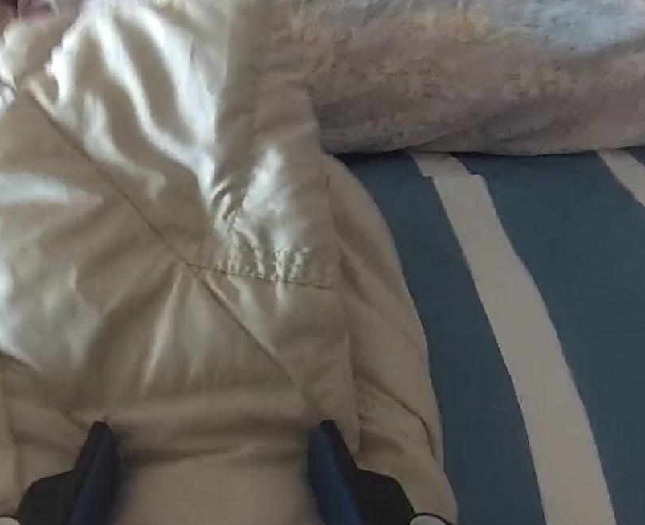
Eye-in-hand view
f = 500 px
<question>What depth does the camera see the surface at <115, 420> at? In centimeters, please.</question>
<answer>10.9 cm</answer>
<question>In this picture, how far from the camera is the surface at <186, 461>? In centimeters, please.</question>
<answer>10.8 cm</answer>
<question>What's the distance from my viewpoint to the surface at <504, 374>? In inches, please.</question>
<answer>7.3 in</answer>
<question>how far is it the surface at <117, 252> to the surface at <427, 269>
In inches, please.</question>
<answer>5.9 in</answer>
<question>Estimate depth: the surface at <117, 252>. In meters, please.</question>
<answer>0.121 m</answer>
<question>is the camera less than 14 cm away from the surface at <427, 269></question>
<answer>No</answer>
